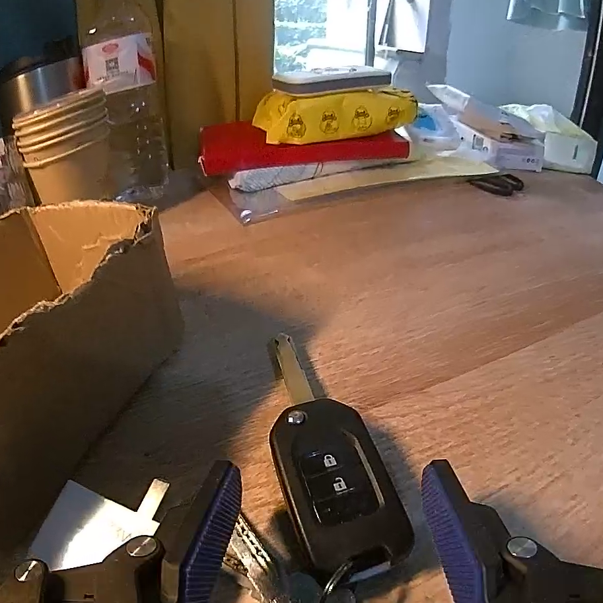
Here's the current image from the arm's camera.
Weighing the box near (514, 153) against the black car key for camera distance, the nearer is the black car key.
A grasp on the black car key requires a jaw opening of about 3.4cm.
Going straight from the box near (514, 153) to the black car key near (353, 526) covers 40.2cm.
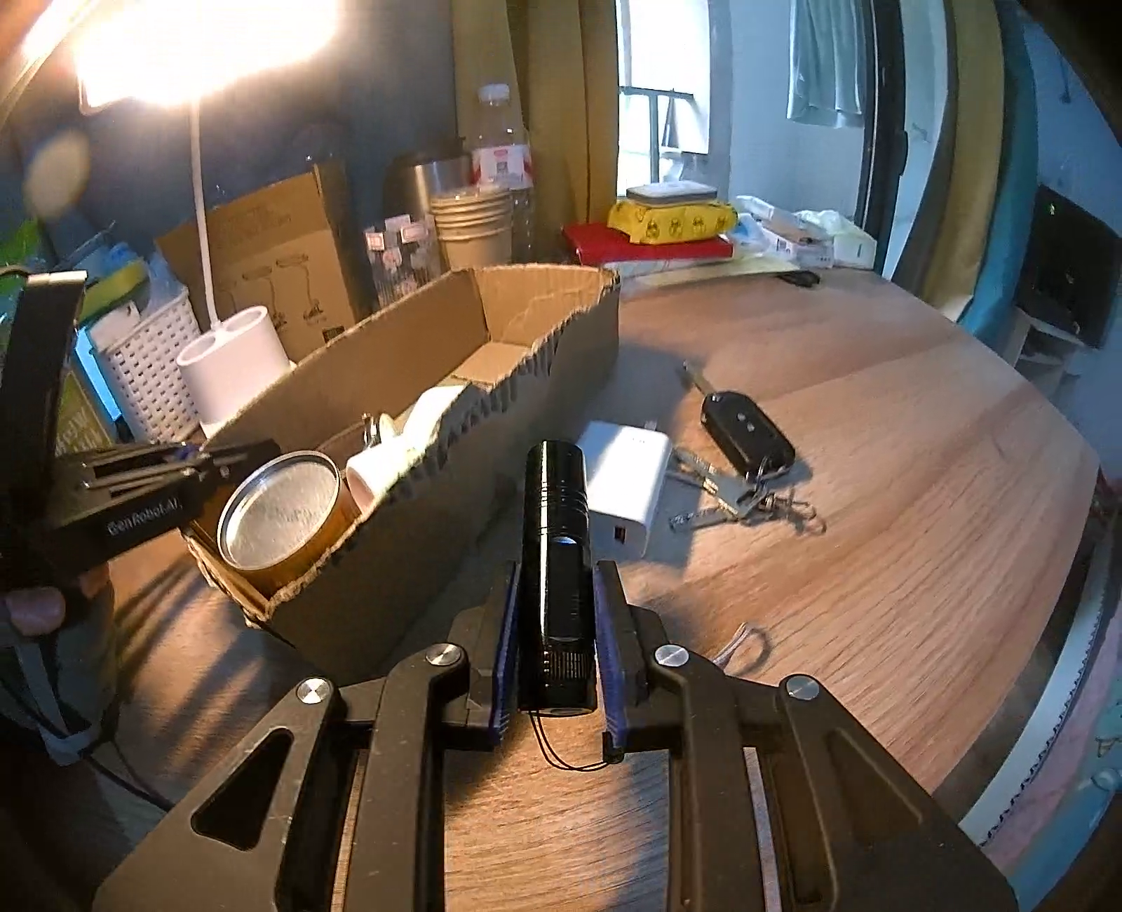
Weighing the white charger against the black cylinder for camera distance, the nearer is the black cylinder.
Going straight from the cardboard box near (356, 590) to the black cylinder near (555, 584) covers 6.6cm.
